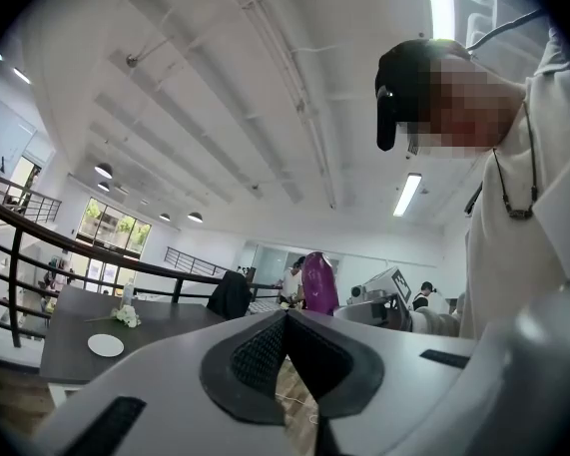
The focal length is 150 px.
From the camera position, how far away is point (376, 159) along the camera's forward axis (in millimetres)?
2250

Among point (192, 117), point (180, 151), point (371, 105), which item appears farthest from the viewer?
point (180, 151)

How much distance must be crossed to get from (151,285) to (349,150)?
7839 mm

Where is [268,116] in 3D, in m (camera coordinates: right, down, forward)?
(-0.289, -1.907, 2.255)

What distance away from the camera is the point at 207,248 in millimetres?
5689

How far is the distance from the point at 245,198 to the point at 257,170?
1.687 meters

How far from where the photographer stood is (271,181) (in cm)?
413.0

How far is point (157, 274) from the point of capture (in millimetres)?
1047

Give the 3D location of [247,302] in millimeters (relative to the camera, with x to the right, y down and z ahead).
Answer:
(-462, 905, 1679)

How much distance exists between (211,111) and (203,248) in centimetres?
501.0

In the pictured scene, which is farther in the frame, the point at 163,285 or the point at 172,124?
the point at 163,285

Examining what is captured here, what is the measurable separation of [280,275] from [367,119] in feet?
16.649

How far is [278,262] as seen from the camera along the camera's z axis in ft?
17.985

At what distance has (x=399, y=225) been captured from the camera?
3208 millimetres

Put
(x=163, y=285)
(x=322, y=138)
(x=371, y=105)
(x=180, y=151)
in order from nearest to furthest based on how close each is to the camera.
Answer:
1. (x=371, y=105)
2. (x=322, y=138)
3. (x=180, y=151)
4. (x=163, y=285)

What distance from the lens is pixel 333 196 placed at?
345.6 centimetres

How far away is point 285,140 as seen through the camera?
2.668 m

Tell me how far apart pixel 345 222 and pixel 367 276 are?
1.514 m

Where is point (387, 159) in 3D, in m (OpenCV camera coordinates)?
(1.715, -1.177, 2.141)

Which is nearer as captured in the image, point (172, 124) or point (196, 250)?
point (172, 124)

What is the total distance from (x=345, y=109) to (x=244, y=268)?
17.633 feet

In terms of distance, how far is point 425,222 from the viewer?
284.5cm

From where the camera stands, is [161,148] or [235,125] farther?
[161,148]
